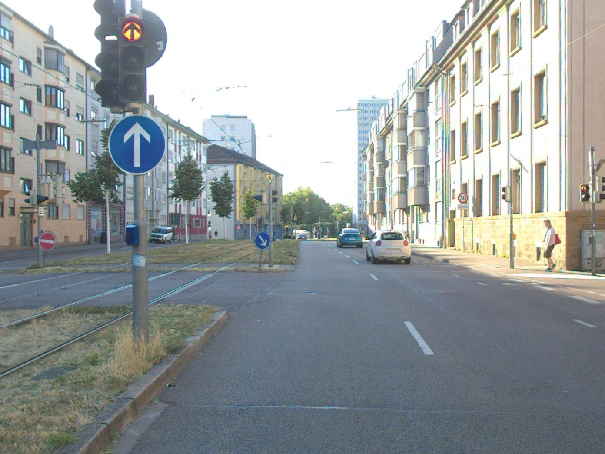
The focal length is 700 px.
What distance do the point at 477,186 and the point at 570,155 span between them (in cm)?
1315

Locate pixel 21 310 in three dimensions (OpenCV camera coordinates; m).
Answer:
(-5.00, 1.41, 12.65)

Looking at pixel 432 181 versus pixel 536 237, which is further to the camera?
pixel 432 181

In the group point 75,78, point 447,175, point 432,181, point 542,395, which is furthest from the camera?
point 75,78

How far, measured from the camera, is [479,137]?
38063 millimetres

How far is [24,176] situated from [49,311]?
138 feet

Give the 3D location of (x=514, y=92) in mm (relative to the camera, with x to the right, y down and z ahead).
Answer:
(9635, -5822, 31561)

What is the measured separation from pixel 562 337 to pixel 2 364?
24.2 ft

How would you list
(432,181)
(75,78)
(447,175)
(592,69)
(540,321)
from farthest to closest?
(75,78)
(432,181)
(447,175)
(592,69)
(540,321)

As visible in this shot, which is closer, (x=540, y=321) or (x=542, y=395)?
(x=542, y=395)

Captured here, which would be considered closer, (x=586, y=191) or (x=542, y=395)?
(x=542, y=395)

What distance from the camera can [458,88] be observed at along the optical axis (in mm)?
41804

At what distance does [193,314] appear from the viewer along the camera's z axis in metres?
11.1

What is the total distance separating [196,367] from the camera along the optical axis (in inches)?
298

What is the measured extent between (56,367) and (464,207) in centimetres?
3377

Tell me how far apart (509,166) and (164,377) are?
27.8 m

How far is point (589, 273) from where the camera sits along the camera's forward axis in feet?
75.9

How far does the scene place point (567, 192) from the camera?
25.0m

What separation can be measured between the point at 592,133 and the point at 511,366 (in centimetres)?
1941

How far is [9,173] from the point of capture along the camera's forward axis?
47.3 metres

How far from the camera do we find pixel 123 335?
9146 mm

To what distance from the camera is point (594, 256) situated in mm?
22998

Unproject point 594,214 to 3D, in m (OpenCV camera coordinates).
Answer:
(9.72, -0.40, 23.02)
